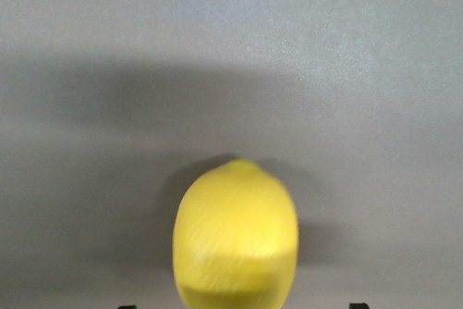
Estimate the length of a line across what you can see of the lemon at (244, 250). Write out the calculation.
True size ≈ 5.9 cm
Endpoints: (173, 250), (297, 250)
Apparent size = 297 - 173 = 124 px
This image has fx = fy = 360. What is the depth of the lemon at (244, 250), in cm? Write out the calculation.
Distance from the camera = focal length × true size / apparent size = 360 × 5.9 / 124 = 17.1 cm
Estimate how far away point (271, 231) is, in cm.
16.2
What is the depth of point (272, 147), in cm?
19.1
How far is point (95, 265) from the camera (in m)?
0.205
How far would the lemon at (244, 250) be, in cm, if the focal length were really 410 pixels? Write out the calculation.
Distance from the camera = focal length × true size / apparent size = 410 × 5.9 / 124 = 19.5 cm
